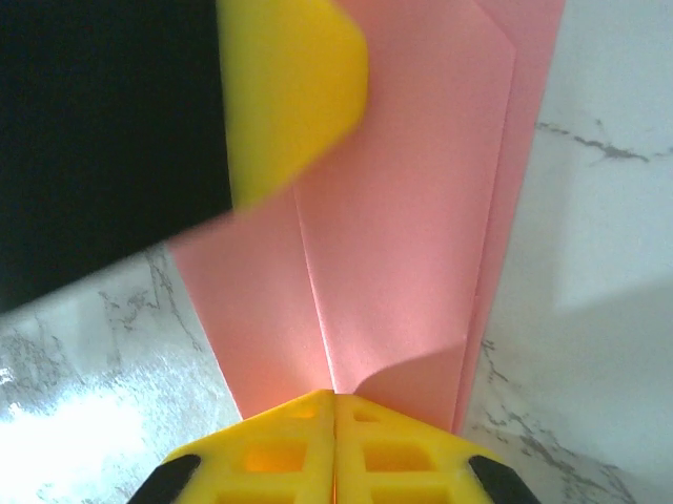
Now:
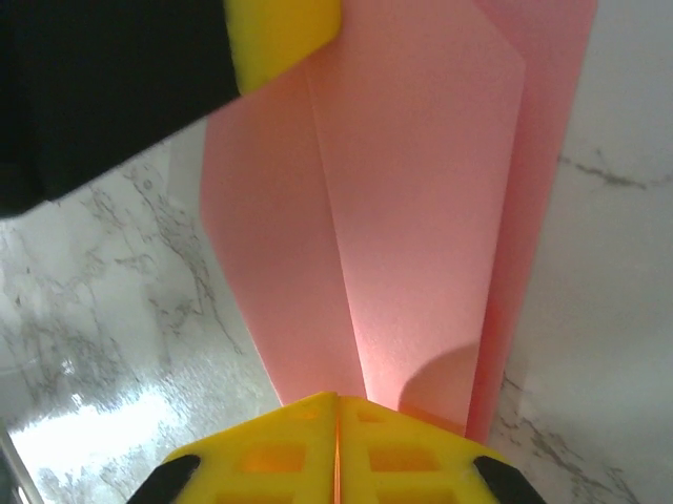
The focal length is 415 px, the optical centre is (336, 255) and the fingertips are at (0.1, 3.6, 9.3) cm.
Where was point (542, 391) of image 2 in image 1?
[532, 384]
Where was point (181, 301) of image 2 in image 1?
[134, 293]
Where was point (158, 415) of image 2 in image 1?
[106, 421]
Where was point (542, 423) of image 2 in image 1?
[532, 419]
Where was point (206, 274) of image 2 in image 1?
[163, 262]
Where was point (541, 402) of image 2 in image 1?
[531, 396]
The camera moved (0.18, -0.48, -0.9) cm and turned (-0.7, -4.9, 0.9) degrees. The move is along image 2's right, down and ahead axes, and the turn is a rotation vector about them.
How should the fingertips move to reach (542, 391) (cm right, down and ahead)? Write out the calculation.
Same point in image 1: (532, 384)
Lens distortion: small
With the camera's turn undone = (532, 384) rotated by (0.7, 4.9, -0.9) degrees = (579, 381)
Parallax in x = 579 - 542 = 37 px
Pixels from centre = 579 - 336 = 243 px
Depth = (focal length * move right - pixels from centre * move ahead) / parallax = (415 * 0.18 - 243 * (-0.9)) / 37 = (74.7 - (-218.7)) / 37 = 293.4 / 37 = 7.9 cm
Right of the camera = (x - centre x) * depth / focal length = (542 - 336) * 7.9 / 415 = 3.9 cm
Down from the camera = (y - centre y) * depth / focal length = (391 - 255) * 7.9 / 415 = 2.6 cm
From the fingertips = (right, down, depth) - fingertips = (3.9, 2.6, 7.9) - (0.1, 3.6, 9.3) = (3.8, -1.0, -1.4) cm
Is that point where the fingertips would close? maybe
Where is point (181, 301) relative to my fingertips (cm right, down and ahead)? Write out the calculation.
Same point in image 1: (134, 293)
Lens distortion: small
With the camera's turn undone = (134, 293) rotated by (0.7, 4.9, -0.9) degrees = (177, 289)
Parallax in y = 289 - 301 = -12 px
Pixels from centre = 289 - 255 = 34 px
Depth = (focal length * move down - pixels from centre * move ahead) / parallax = (415 * (-0.48) - 34 * (-0.9)) / (-12) = (-199.2 - (-30.6)) / (-12) = -168.6 / (-12) = 14.0 cm
Right of the camera = (x - centre x) * depth / focal length = (181 - 336) * 14.0 / 415 = -5.2 cm
Down from the camera = (y - centre y) * depth / focal length = (301 - 255) * 14.0 / 415 = 1.6 cm
From the fingertips = (right, down, depth) - fingertips = (-5.2, 1.6, 14.0) - (0.1, 3.6, 9.3) = (-5.3, -2.0, 4.7) cm
Is that point where the fingertips would close? no
